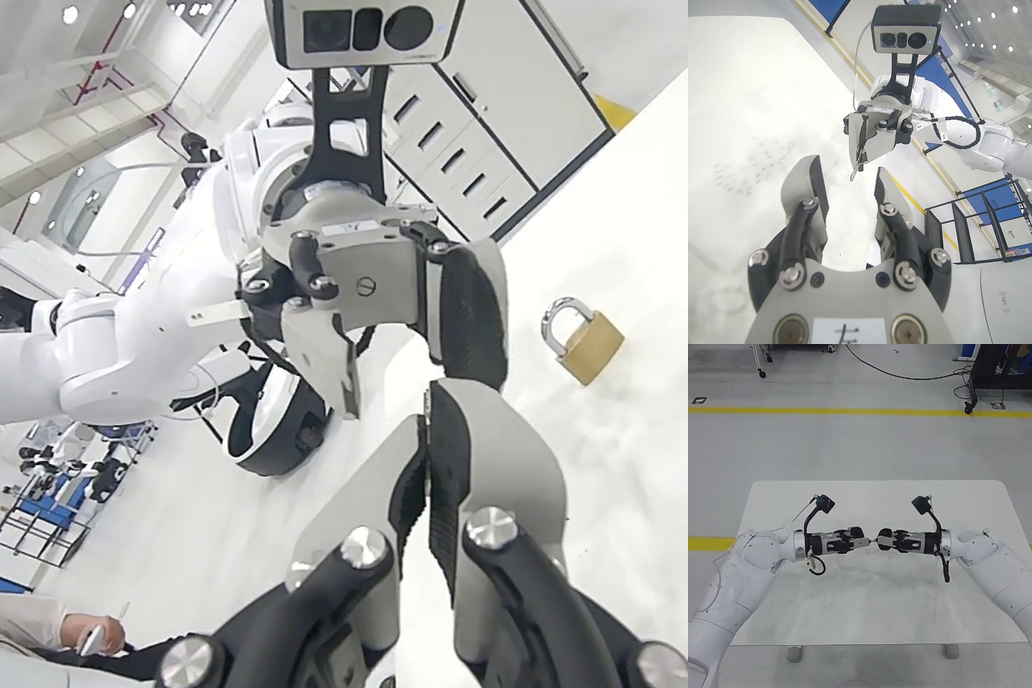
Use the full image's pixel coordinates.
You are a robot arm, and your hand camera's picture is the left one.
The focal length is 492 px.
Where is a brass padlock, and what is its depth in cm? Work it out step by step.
Pixel: (588, 345)
Edges: (556, 357), (601, 313)
Size in the image = sqrt((601 - 556)**2 + (357 - 313)**2) = 63 px
True size ~ 4.2 cm
Distance = focal length * true size / size in the image = 492 * 4.2 / 63 = 32.8 cm
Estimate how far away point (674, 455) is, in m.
0.270
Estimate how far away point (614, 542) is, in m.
0.273
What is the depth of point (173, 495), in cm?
415.2
